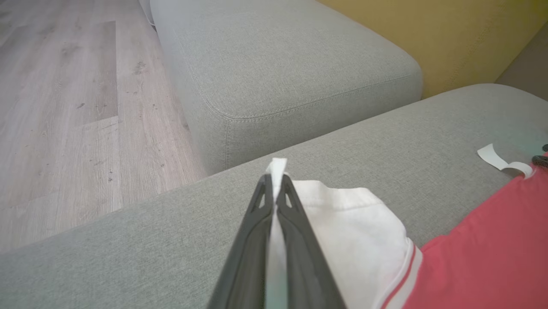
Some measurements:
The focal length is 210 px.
The depth at the pale wood-plank floor located at (64, 107) is 85.3 centimeters.
Depth-wise, the spot at pixel (136, 69) exceeds the spot at pixel (47, 231) by 51.9 centimeters.
Relative to the camera, the spot at pixel (467, 204) sits at a depth of 20.5 centimeters.
